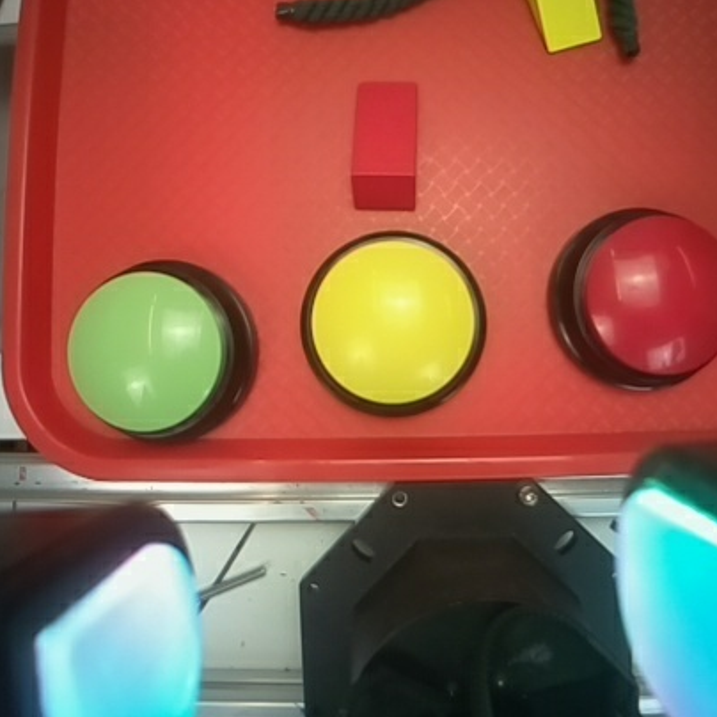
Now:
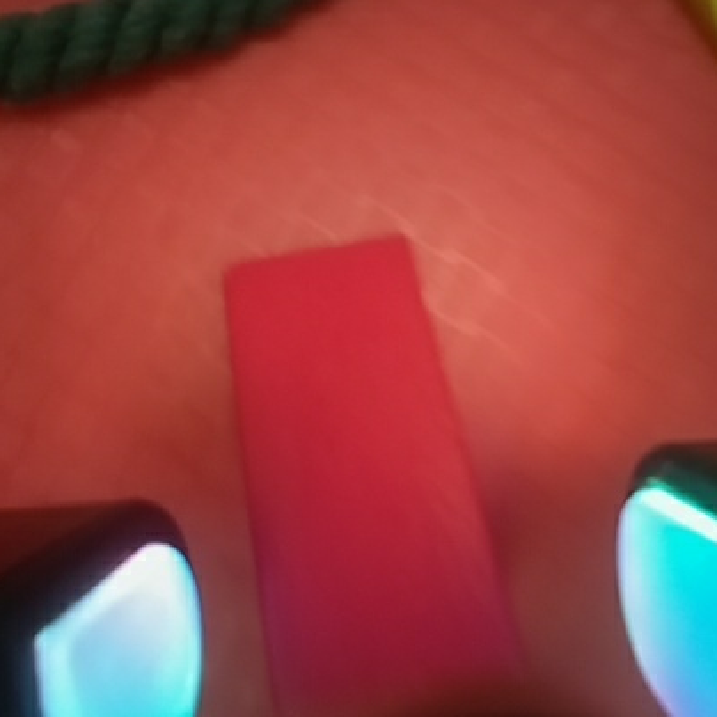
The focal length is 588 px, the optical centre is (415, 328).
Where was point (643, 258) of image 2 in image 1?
[497, 109]
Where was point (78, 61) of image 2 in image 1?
[330, 15]
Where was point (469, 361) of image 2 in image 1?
[429, 129]
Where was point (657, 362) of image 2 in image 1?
[494, 143]
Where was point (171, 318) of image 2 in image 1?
[339, 97]
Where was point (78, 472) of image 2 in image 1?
[302, 136]
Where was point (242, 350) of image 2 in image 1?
[360, 103]
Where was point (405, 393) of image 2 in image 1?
[403, 121]
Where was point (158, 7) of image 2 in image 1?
[356, 3]
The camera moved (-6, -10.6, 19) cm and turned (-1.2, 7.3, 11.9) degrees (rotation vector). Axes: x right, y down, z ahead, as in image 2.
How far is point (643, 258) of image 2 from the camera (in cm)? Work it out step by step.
In image 1: (497, 109)
Lens distortion: small
Without the rotation = (497, 109) rotated by (1.2, -7.3, -11.9) degrees = (374, 91)
Disparity in x = 374 - 643 = -269 px
Pixels from centre = 374 - 415 = -41 px
Depth = (focal length * move right - pixels from centre * move ahead) / disparity = (588 * (-6) - (-41) * 19) / (-269) = (-3528 - (-779)) / (-269) = -2749 / (-269) = 10.2 cm
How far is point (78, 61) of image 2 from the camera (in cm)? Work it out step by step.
In image 1: (330, 15)
Lens distortion: too large to triangulate
Estimated depth: about 8.4 cm
